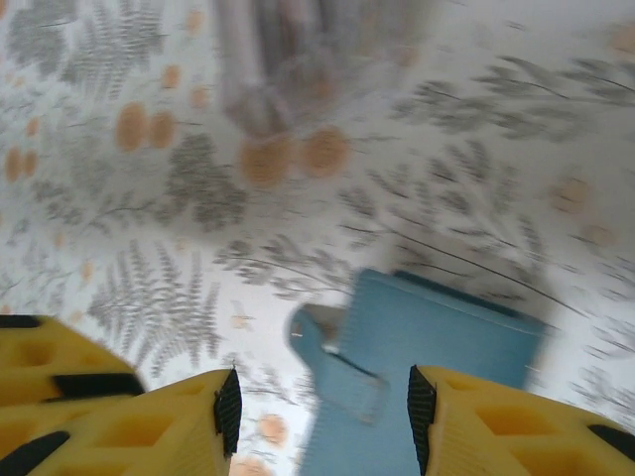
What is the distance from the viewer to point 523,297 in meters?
0.161

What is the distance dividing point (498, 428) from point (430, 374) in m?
0.016

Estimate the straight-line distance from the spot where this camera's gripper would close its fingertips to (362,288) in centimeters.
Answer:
7.4

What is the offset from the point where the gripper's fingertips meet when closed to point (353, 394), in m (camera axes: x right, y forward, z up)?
(0.013, 0.071, -0.031)

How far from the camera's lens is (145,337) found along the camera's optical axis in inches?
11.43

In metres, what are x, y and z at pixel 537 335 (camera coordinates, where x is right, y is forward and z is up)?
(0.079, 0.140, -0.036)

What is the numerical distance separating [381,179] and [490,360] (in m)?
0.098

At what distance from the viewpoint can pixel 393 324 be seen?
15.7 cm

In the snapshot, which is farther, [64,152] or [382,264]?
[64,152]

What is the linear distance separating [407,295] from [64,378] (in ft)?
0.383

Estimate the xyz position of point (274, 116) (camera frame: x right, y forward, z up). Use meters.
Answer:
(-0.025, 0.212, 0.066)

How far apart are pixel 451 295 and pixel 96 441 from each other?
0.150 metres

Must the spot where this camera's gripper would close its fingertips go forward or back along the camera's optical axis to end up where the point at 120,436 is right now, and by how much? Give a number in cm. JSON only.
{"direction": "back", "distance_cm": 2.6}

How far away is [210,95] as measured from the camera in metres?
0.265

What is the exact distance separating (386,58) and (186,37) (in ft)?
0.543

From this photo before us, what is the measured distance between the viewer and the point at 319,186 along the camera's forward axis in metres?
0.216

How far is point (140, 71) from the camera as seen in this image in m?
0.309

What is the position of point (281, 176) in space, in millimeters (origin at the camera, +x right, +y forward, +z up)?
(-23, 230, 37)

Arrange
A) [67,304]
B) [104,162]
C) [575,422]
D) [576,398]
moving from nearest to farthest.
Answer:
[575,422] → [576,398] → [104,162] → [67,304]

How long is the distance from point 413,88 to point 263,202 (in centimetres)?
10.6

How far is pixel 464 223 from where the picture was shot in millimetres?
175

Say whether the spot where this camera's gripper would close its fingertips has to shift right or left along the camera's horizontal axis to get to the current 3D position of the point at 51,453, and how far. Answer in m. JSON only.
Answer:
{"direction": "left", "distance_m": 0.042}

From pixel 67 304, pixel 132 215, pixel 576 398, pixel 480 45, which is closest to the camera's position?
pixel 576 398

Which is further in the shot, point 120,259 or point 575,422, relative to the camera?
point 120,259

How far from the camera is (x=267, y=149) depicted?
236mm

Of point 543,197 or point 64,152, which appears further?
point 64,152

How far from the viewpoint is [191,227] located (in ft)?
0.882
